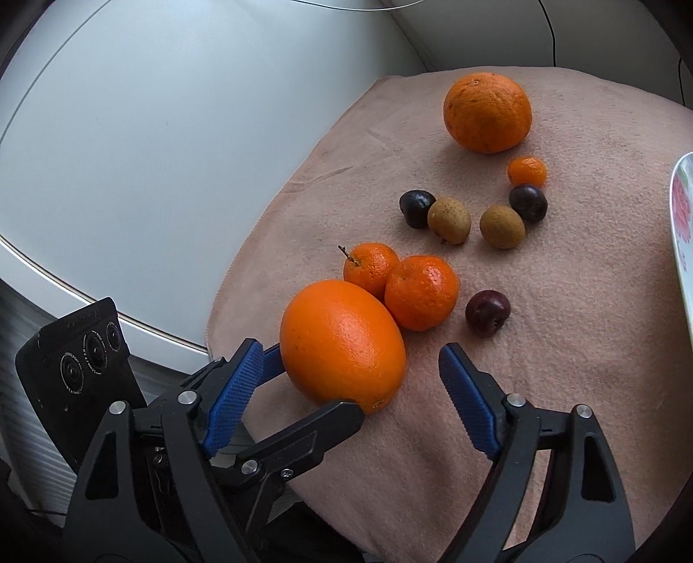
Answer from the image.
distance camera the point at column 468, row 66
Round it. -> approximately 33 cm
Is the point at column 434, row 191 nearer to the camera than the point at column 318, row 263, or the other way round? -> the point at column 434, row 191
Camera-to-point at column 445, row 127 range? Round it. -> approximately 21 cm
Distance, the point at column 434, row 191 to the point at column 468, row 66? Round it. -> approximately 37 cm
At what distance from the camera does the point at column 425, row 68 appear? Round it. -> approximately 40 cm
